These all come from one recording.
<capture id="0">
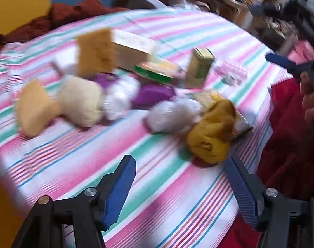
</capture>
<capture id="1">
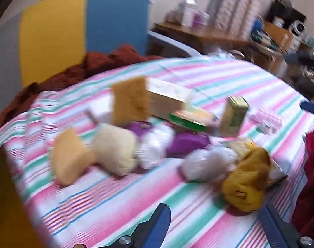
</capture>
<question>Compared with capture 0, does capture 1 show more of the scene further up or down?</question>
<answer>up</answer>
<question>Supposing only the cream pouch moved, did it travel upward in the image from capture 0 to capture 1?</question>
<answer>no</answer>
